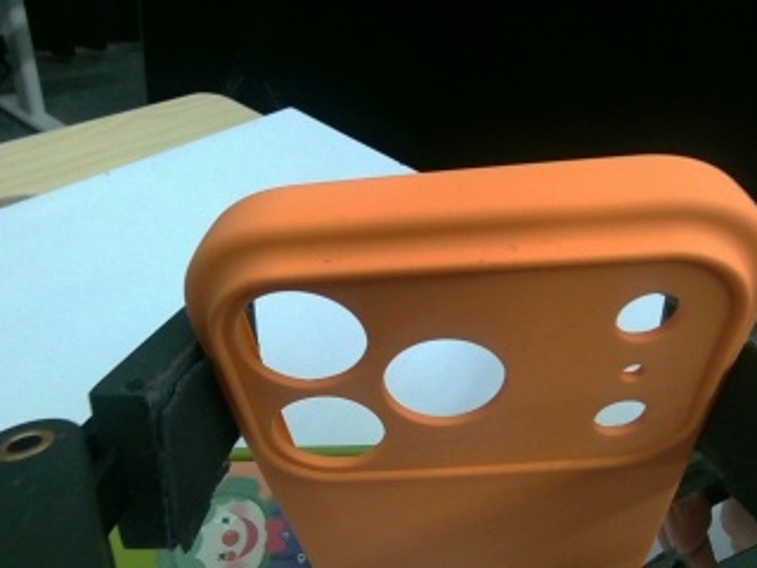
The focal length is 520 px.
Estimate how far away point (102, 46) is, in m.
2.04
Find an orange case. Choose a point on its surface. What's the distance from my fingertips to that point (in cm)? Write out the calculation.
Where the fingertips would meet: pixel (455, 318), depth ≈ 11.4 cm
Orange case: pixel (500, 256), depth ≈ 6.1 cm
Ahead = object depth − fingertip depth = 6.1 − 11.4 = -5.3 cm
Right of the fingertips ≈ 0.1 cm
Down from the fingertips ≈ -1.1 cm
Straight-line distance = √(ahead² + right² + down²) = √((-5.3)² + 0.1² + (-1.1)²) = 5.4 cm
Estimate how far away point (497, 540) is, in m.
0.10
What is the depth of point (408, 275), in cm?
6.2
